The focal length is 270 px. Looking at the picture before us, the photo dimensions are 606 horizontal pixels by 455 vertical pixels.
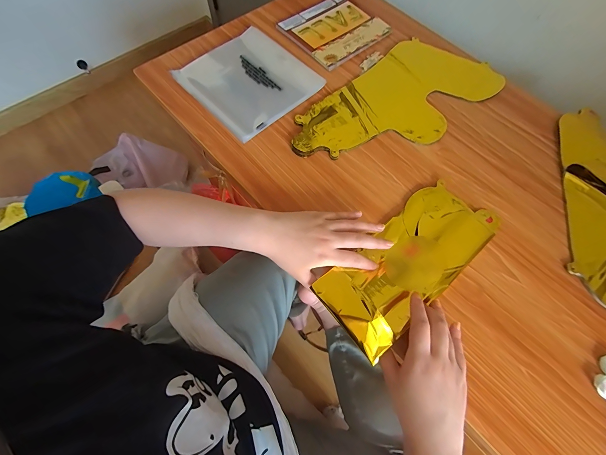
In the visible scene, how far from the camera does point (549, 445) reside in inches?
11.85

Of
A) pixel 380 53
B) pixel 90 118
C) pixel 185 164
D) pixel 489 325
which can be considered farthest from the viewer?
pixel 90 118

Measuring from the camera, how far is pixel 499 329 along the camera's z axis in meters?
0.358

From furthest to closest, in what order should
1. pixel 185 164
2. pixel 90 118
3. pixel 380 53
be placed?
pixel 90 118
pixel 185 164
pixel 380 53

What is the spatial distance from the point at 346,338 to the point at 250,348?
201 mm

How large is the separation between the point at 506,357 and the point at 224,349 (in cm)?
43.1

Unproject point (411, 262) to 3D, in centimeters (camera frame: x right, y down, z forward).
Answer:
(15.5, 5.0, 38.3)

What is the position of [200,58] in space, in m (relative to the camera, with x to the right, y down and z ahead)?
(-0.192, -0.317, 0.504)

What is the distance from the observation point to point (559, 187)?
0.445m

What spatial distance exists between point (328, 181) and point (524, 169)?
1.107ft

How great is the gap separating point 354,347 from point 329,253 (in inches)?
12.12

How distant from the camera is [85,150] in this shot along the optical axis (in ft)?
4.534

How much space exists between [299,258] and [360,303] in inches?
3.82

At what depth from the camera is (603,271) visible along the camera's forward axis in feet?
1.280

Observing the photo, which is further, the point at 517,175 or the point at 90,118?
the point at 90,118

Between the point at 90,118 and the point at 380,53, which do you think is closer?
the point at 380,53

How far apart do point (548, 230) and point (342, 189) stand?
0.324 meters

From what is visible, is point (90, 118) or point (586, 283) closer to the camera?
point (586, 283)

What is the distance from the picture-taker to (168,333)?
1.684 ft

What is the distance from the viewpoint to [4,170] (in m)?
1.274

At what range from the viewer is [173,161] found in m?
1.220

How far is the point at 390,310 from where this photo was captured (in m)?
0.344

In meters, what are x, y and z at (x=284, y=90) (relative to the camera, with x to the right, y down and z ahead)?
(-0.034, -0.252, 0.494)
